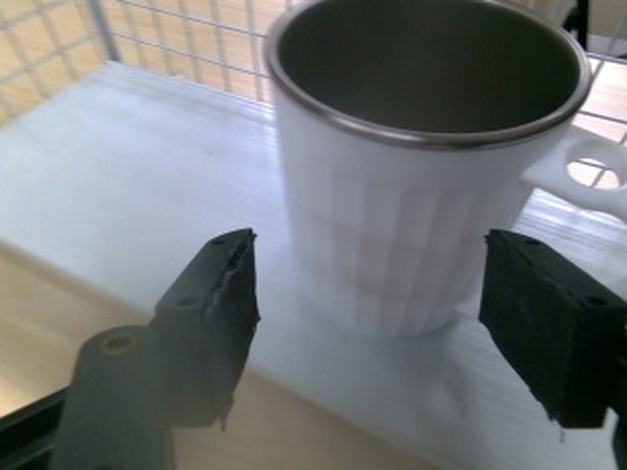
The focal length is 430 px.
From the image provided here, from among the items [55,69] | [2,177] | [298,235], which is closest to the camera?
[298,235]

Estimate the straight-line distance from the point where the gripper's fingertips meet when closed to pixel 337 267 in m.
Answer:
0.032

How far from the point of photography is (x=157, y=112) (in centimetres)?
27.6

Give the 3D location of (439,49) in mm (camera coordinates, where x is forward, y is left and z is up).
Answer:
(145, -44, 64)

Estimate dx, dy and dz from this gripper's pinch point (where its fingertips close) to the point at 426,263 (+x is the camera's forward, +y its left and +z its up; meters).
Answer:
(0.015, -0.020, -0.002)

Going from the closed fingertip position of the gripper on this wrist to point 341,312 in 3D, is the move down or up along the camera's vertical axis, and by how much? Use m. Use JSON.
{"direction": "down", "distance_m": 0.024}

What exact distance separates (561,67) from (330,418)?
0.471ft

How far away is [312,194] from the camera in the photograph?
12.2 centimetres

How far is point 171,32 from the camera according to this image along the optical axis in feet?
1.223

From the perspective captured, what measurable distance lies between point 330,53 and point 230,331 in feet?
0.332

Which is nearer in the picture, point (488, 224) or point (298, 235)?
point (488, 224)

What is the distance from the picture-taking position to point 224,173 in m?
0.236

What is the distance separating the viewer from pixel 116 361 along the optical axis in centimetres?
6.2

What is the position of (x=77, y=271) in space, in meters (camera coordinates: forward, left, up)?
(0.197, 0.106, -0.016)

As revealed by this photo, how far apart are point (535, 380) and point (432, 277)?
0.055 meters

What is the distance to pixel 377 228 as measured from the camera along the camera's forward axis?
11.8cm

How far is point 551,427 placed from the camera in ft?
0.478

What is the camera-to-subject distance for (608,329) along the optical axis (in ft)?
0.221

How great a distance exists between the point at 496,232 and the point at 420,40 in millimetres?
83

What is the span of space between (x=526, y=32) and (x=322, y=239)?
8.8 cm

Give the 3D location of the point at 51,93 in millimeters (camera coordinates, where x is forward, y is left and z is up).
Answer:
(321, 193, 105)

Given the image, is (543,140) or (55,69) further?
(55,69)

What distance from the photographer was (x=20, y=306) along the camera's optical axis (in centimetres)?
20.4

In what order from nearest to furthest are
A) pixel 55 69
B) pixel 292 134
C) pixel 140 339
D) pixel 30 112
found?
pixel 140 339
pixel 292 134
pixel 30 112
pixel 55 69

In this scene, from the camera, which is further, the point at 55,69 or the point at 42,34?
the point at 42,34

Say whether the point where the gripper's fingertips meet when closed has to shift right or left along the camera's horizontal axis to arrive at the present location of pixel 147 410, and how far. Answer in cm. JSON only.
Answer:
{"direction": "left", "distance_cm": 3.4}
